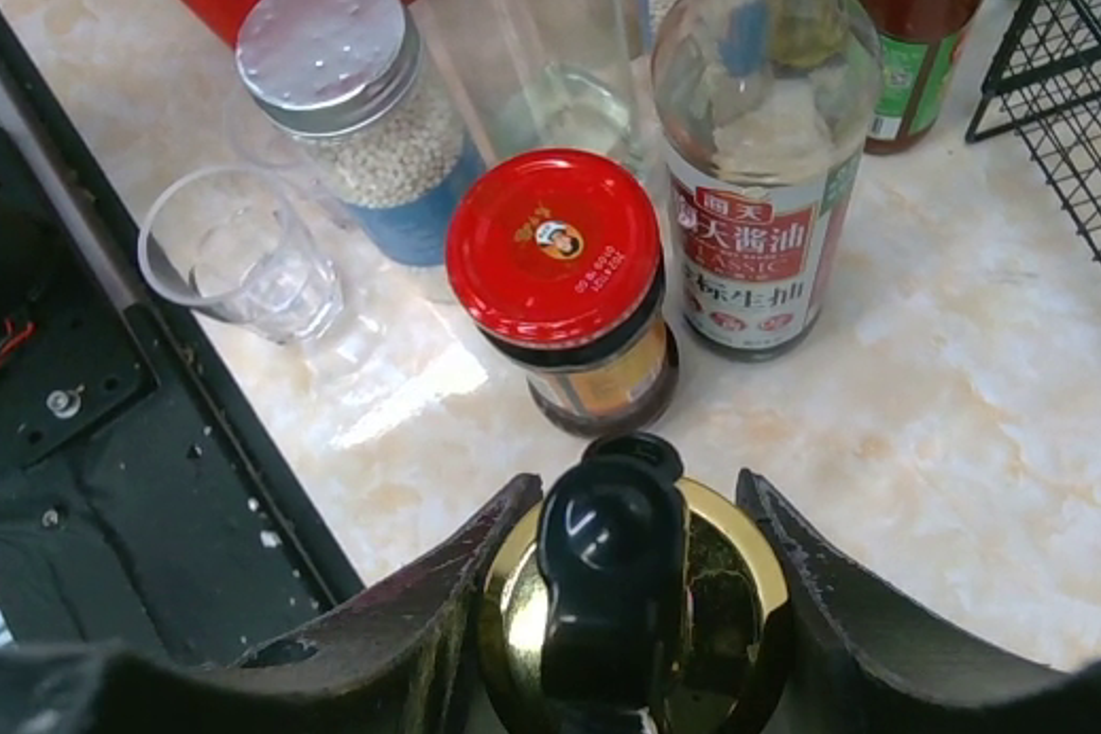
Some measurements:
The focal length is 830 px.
The small bottle at 764,71 and the silver-lidded jar at 331,56: which one is nearer to the camera?
small bottle
open gripper how much for the red-lidded jar at 552,236, in cm? Number only.
6.0
The red-lidded jar at 552,236 — depth, in cm? Number only.
25.1
How far is the small bottle at 764,71 from the red-lidded jar at 552,236, in cm? Number only.
8.0
